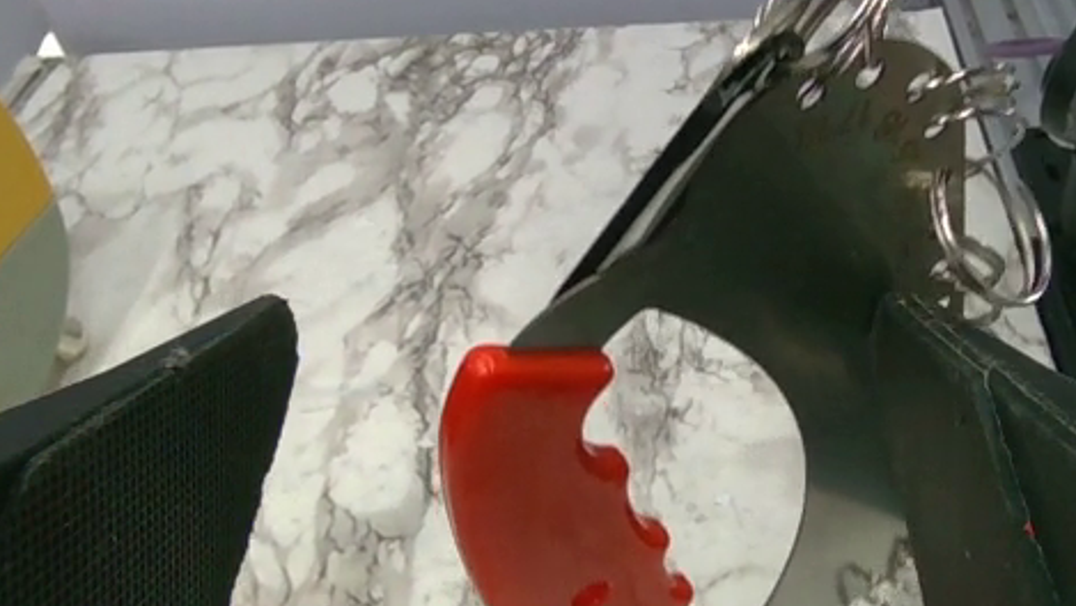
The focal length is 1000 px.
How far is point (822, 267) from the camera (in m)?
0.13
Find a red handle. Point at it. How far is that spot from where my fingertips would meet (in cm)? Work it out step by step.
Where the fingertips would meet: at (581, 318), depth ≈ 14.9 cm
Red handle: at (583, 595), depth ≈ 13.8 cm
Ahead = object depth - fingertip depth = 13.8 - 14.9 = -1.1 cm
Right of the fingertips ≈ 0.1 cm
Down from the fingertips ≈ 3.7 cm
Total distance = sqrt(ahead^2 + right^2 + down^2) = sqrt((-1.1)^2 + 0.1^2 + 3.7^2) = 3.9 cm
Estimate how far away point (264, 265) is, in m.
0.60
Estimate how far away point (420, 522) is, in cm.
45.9
